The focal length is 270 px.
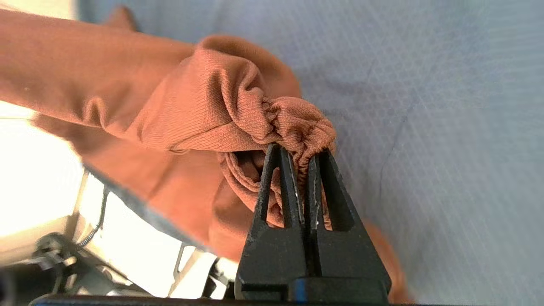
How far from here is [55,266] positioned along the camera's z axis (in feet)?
1.732

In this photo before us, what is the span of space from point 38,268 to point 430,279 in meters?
0.653

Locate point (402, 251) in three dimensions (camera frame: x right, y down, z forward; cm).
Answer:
(11.3, 8.5, 23.4)

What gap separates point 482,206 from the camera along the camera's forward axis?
0.680 ft

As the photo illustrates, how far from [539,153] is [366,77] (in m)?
0.137

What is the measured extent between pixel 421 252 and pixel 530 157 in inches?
4.19

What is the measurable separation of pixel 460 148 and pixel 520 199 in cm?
5.4

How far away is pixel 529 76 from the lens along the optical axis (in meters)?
0.192

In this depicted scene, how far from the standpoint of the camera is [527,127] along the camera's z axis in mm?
193

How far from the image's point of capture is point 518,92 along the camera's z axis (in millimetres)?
195

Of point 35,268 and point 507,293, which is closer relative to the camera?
point 507,293

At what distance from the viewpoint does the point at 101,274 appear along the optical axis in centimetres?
50.7

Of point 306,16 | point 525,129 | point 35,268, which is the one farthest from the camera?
point 35,268

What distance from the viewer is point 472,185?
0.210 meters

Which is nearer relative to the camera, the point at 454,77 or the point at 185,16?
the point at 454,77

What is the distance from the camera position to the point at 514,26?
0.195 metres

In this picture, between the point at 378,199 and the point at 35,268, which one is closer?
the point at 378,199

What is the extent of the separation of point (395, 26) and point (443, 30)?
0.120 ft

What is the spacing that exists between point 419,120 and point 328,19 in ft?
0.417

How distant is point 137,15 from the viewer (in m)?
0.382

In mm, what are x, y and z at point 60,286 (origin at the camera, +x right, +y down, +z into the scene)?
(-419, 261, 526)

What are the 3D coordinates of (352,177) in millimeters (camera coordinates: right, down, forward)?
(74, 22, 251)

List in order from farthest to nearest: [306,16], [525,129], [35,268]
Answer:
[35,268], [306,16], [525,129]
